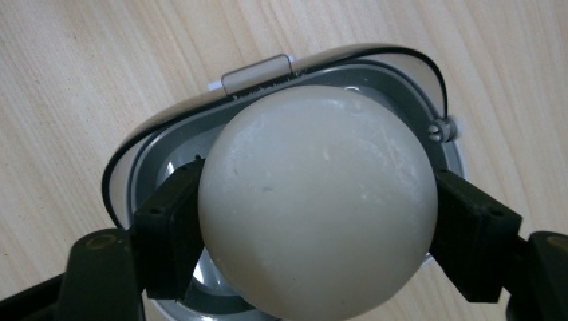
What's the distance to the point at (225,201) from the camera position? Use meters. 0.074 meters.
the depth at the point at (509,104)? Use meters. 0.162 meters.
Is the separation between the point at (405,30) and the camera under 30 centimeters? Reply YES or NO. YES.
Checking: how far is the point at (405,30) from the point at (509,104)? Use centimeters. 7.4 centimeters.
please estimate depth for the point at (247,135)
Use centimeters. 7.3 centimeters.
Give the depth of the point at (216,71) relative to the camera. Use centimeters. 14.6 centimeters.
